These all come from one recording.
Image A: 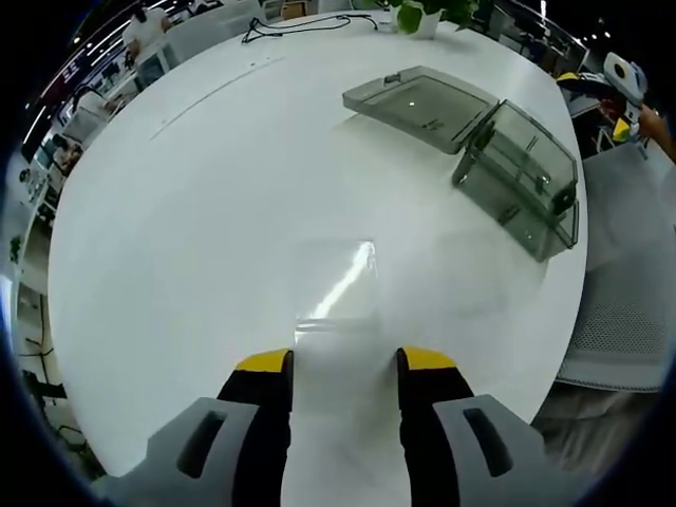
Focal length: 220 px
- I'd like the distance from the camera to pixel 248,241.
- About 148 mm.
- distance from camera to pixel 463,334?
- About 123 mm.
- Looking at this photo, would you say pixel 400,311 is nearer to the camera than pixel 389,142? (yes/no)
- Yes.
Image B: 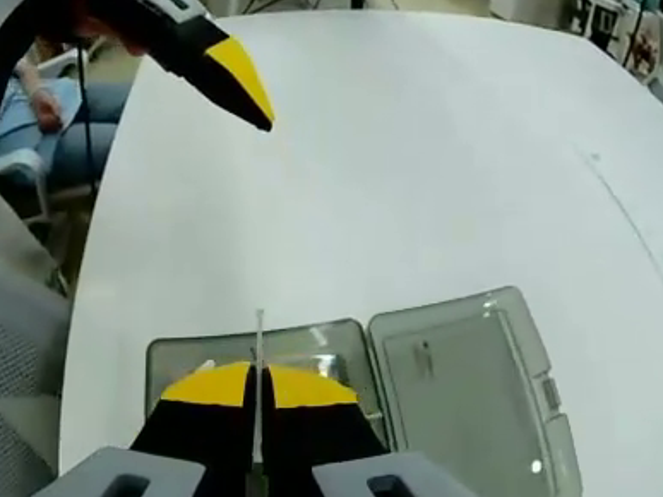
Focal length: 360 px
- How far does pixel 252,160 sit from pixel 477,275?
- About 222 mm.
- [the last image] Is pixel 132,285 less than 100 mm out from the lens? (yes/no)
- No.
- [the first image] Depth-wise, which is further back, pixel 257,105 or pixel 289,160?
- Pixel 257,105.
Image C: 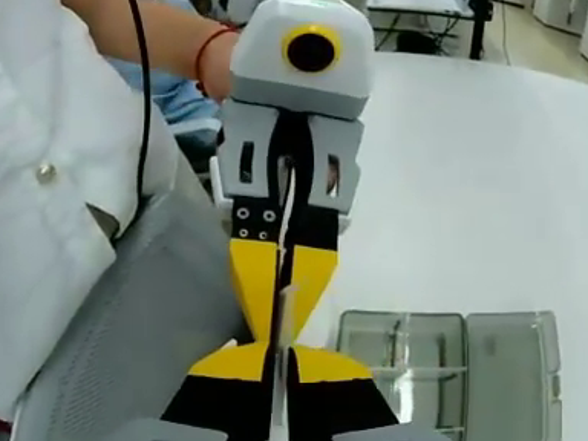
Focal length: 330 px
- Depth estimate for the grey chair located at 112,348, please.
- About 213 mm.
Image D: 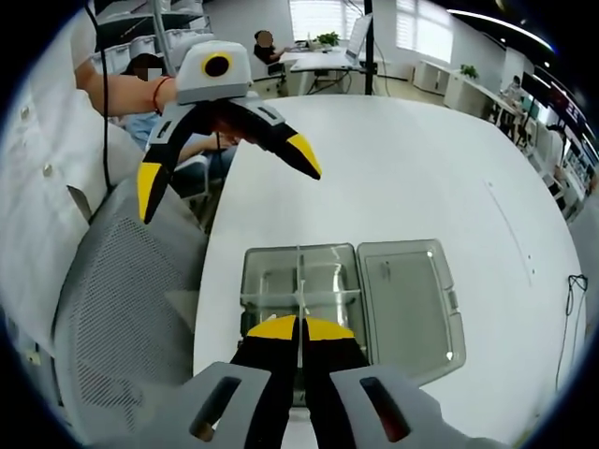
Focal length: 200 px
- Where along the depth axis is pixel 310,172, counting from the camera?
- About 180 mm.
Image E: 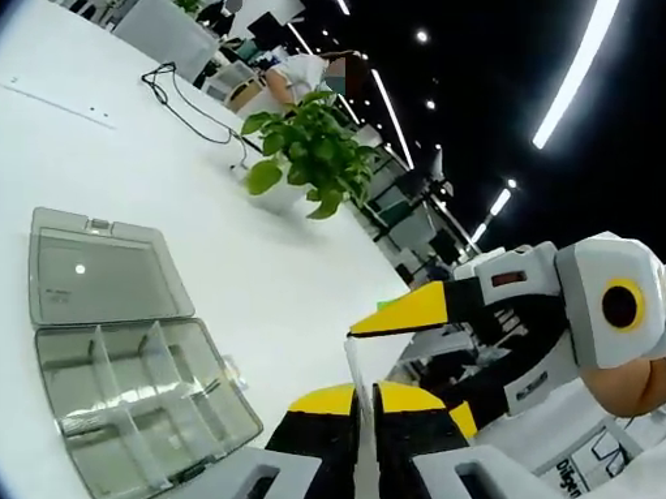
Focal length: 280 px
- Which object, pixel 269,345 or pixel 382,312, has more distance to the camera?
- Pixel 269,345.
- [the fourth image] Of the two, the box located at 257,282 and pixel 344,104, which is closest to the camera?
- The box located at 257,282.
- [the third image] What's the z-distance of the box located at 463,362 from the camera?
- About 239 mm.
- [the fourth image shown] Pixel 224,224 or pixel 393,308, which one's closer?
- Pixel 393,308.
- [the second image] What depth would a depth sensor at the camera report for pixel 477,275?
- About 270 mm.
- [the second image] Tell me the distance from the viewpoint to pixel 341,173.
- About 322 mm.
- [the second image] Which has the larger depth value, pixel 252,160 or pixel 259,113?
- Pixel 252,160.
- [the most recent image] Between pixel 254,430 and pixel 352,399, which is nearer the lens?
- Pixel 352,399.
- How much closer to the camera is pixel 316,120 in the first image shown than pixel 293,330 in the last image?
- 218 mm.
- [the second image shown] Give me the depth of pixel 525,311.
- About 217 mm.
